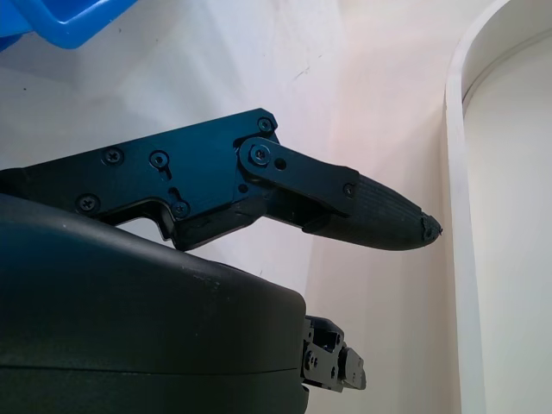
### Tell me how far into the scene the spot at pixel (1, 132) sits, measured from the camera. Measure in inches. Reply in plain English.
Roughly 6.4 inches.

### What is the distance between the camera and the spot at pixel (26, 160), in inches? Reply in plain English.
6.8 inches or so.

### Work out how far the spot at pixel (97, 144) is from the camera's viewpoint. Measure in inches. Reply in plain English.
Looks like 8.3 inches.

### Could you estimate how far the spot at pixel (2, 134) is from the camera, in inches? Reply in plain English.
I'd say 6.4 inches.

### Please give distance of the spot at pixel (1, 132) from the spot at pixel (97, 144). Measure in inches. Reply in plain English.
Around 2.0 inches, point to point.

